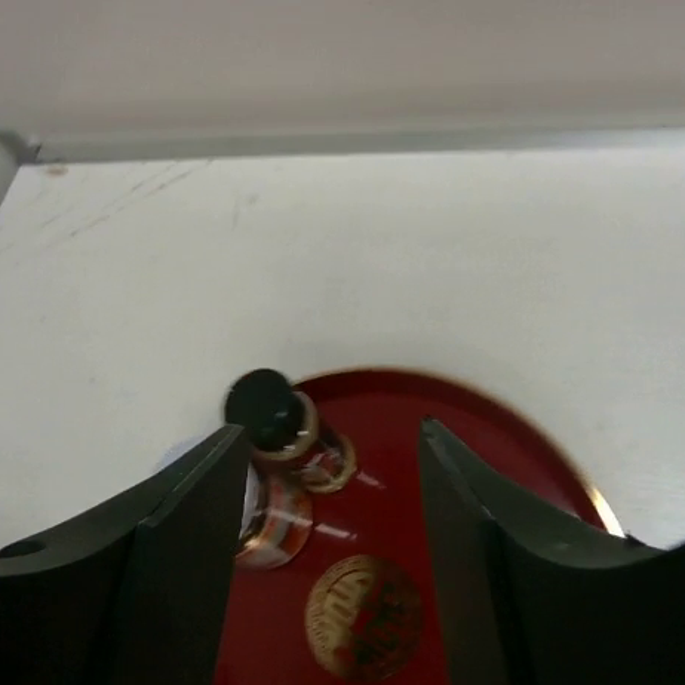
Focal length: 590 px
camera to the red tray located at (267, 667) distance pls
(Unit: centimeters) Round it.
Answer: 35 cm
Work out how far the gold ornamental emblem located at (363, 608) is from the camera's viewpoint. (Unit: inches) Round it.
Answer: 14 in
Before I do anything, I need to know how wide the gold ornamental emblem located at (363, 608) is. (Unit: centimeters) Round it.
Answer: 7 cm
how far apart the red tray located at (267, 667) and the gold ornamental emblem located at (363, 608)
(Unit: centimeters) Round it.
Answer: 7 cm
